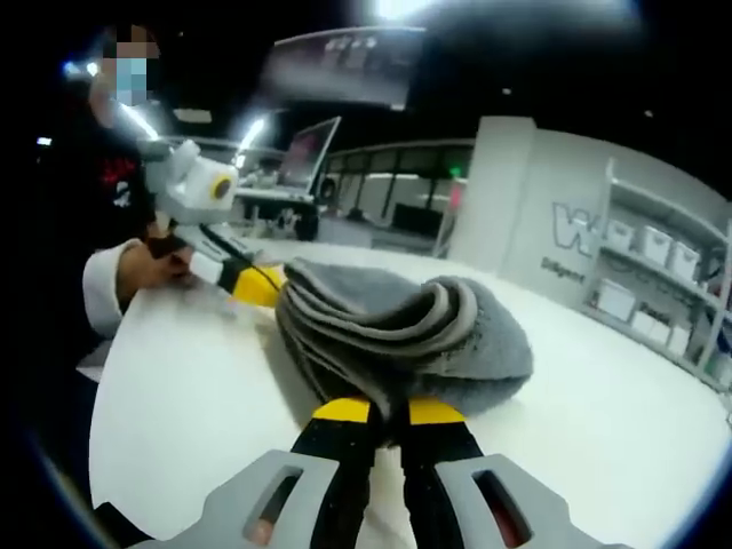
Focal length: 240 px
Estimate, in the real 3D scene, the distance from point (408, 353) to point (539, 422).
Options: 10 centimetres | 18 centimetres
18 centimetres

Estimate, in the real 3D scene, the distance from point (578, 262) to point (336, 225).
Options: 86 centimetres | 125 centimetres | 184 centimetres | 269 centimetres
269 centimetres

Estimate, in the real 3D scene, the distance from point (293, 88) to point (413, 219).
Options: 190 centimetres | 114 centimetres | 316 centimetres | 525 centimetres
316 centimetres

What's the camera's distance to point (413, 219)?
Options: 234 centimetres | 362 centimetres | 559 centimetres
362 centimetres

